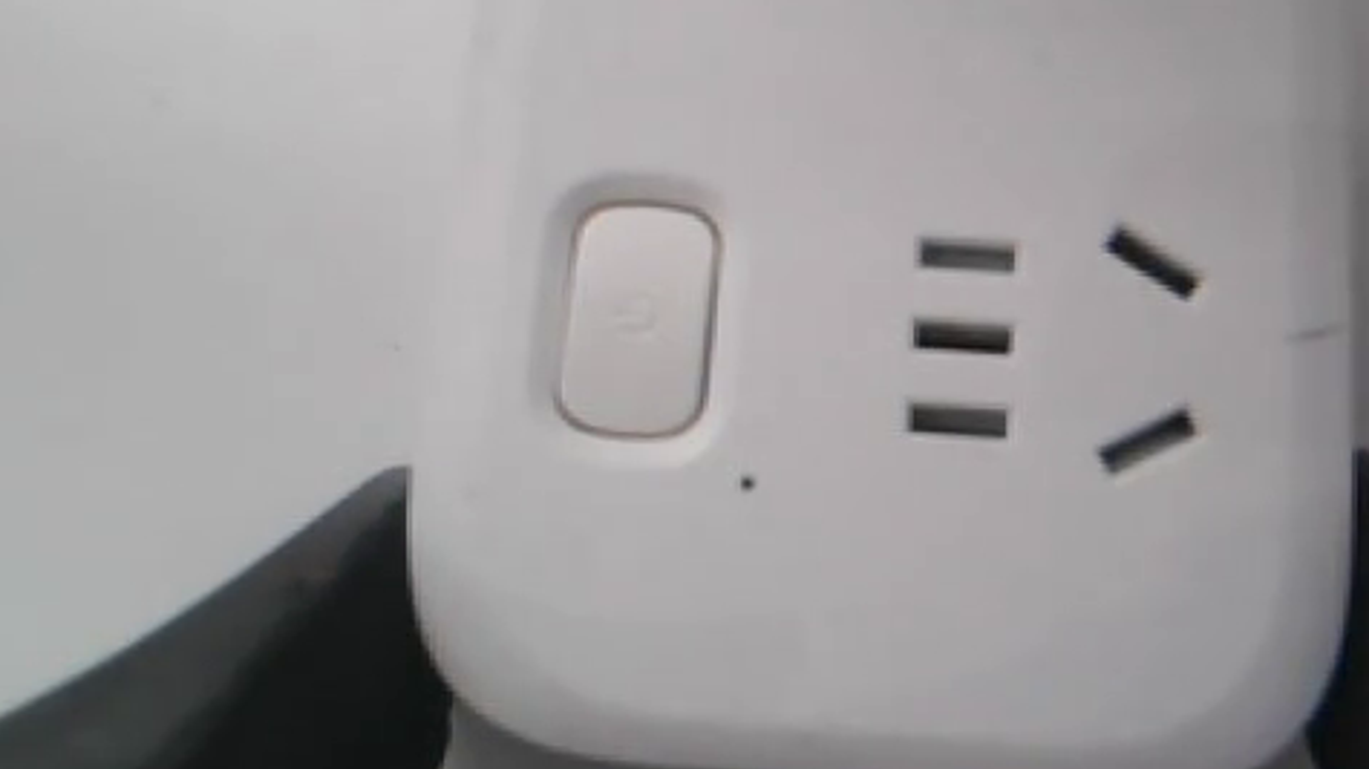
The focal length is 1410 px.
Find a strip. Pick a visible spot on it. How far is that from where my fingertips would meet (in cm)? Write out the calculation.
Where the fingertips would meet: pixel (881, 619), depth ≈ 12.0 cm
Strip: pixel (897, 597), depth ≈ 9.8 cm
Ahead = object depth − fingertip depth = 9.8 − 12.0 = -2.2 cm
Right of the fingertips ≈ 0.1 cm
Down from the fingertips ≈ -0.7 cm
Straight-line distance = √(ahead² + right² + down²) = √((-2.2)² + 0.1² + (-0.7)²) = 2.3 cm
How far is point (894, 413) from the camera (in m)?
0.100
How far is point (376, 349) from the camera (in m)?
0.141
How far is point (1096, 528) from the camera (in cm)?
9.8
